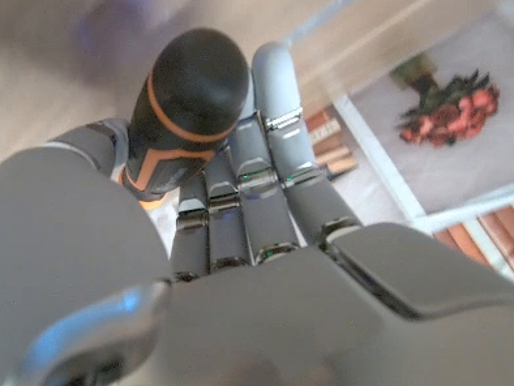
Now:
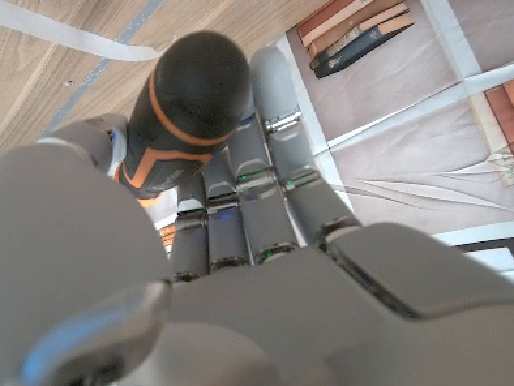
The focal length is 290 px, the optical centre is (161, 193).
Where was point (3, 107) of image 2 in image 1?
out of view
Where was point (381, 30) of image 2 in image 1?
[330, 168]
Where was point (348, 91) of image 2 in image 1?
hidden
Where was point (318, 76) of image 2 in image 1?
hidden
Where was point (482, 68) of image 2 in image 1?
[425, 211]
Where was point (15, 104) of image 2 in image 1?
out of view
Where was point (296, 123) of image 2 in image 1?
moved
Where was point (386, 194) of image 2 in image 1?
hidden
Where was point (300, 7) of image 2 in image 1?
hidden
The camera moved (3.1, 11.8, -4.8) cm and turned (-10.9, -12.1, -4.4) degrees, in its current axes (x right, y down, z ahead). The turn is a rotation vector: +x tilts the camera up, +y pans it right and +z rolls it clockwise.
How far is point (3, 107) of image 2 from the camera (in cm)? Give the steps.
In image 1: out of view, so can't triangulate
Estimated depth ≈ 42.6 cm
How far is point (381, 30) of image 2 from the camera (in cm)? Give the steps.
In image 1: (330, 168)
Lens distortion: small, but non-square pixels can throw off triangulation
Estimated depth ≈ 38.9 cm
